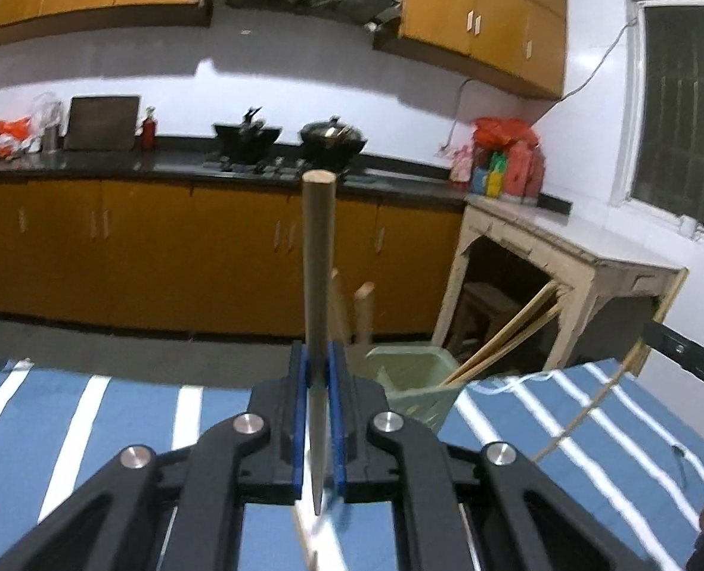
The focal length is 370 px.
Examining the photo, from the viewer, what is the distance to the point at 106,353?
1298 millimetres

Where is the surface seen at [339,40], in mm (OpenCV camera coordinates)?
(-40, -1315, 1656)

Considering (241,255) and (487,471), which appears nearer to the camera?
(487,471)

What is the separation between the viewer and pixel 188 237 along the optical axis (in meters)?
1.338

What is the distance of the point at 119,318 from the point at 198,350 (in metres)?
0.398

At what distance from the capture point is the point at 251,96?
5.449 ft

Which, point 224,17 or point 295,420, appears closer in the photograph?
point 295,420

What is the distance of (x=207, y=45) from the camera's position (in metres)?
1.476

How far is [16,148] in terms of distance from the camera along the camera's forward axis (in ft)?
4.003

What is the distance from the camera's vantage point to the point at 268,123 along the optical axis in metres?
1.746

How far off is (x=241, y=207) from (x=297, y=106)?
0.768 meters

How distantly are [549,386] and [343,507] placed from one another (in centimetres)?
47.1

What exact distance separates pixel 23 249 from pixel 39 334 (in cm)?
41.6

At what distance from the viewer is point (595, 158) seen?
1.610 metres

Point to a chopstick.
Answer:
[317,303]

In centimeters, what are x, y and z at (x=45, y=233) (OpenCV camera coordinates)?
(-127.8, -20.1, 112.3)

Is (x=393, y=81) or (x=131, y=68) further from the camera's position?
(x=393, y=81)

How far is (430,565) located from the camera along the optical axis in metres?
0.047
